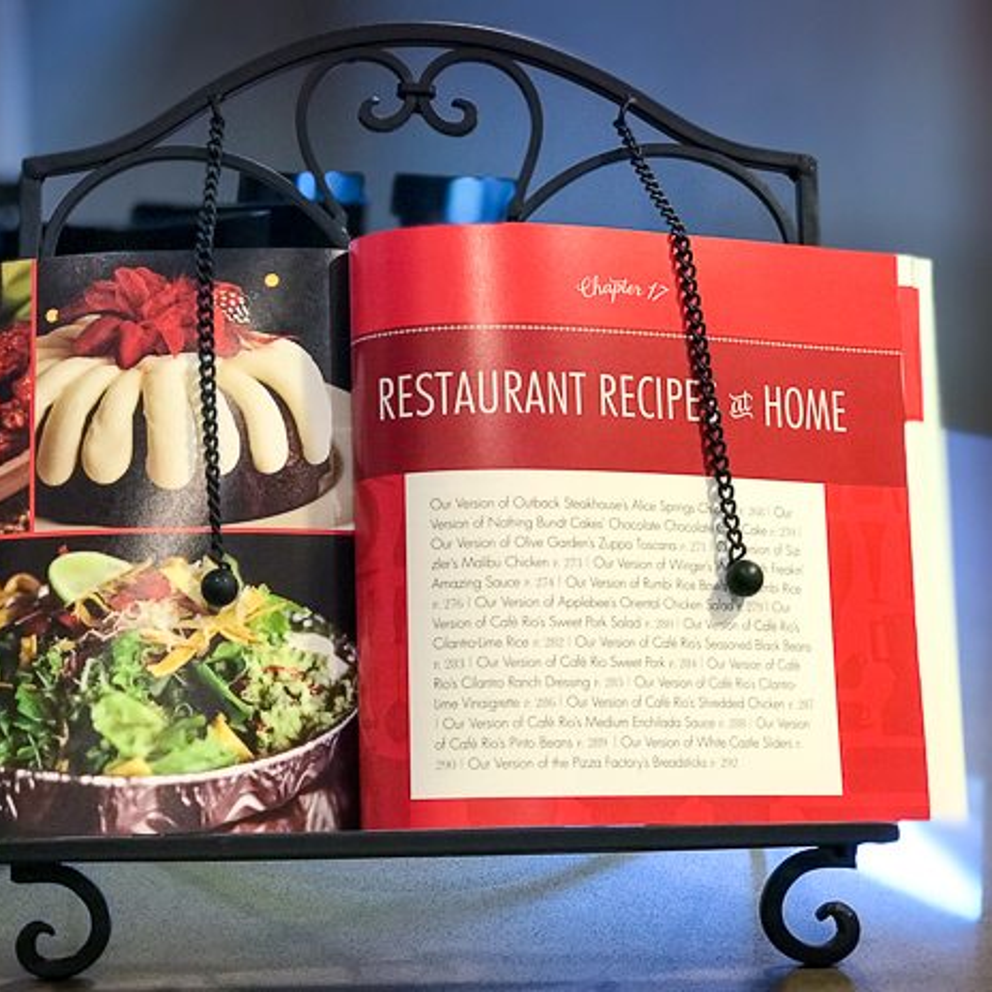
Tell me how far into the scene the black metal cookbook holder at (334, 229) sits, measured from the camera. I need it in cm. 90.4cm.
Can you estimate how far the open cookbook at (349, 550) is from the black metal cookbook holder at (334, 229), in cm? 12.4cm.
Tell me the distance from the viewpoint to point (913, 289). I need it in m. 0.902m.
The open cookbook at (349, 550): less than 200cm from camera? Yes.
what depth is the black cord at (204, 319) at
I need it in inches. 34.0in.
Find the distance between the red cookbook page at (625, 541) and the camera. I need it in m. 0.842m.
